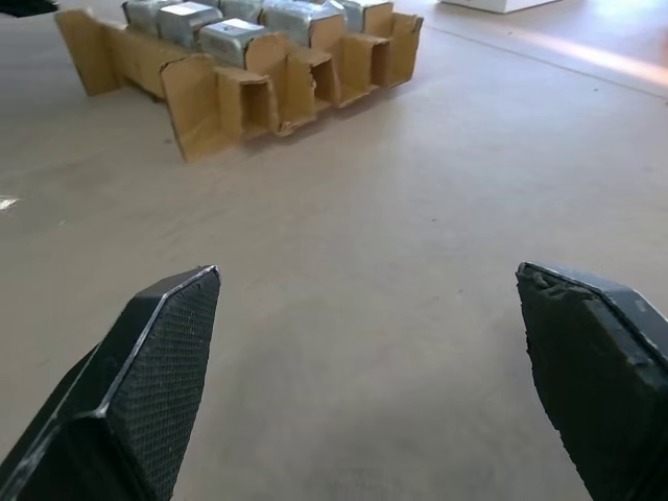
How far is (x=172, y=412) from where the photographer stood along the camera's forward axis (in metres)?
0.073

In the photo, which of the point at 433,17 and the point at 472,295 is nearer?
the point at 472,295

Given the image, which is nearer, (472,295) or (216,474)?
(216,474)

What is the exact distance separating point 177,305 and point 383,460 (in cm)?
6.1

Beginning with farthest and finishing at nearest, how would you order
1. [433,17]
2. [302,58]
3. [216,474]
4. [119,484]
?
[433,17], [302,58], [216,474], [119,484]

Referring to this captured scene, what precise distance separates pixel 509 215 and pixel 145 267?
0.468 feet

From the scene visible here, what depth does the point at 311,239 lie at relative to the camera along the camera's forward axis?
15.9 cm

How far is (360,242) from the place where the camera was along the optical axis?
0.157 m

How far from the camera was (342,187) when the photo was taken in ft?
0.610

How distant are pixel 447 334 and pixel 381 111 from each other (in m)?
0.165

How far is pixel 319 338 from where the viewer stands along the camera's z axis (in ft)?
0.403

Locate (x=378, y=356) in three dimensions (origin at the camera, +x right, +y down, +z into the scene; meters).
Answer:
(0.014, 0.031, 0.118)

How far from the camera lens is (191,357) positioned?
83 millimetres

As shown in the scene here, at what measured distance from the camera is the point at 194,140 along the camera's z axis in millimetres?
206

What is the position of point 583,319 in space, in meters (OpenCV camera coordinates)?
(0.044, 0.012, 0.070)

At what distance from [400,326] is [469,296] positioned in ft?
0.087

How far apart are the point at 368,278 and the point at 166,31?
0.206 metres

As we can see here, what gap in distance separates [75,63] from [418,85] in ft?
0.743

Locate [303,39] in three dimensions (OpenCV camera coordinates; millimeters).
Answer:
(-14, -116, 226)

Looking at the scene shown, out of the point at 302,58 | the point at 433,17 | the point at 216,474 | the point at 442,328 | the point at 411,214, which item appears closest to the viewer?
the point at 216,474

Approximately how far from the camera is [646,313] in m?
0.066

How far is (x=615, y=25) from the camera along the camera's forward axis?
1.200 feet

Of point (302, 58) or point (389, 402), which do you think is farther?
point (302, 58)
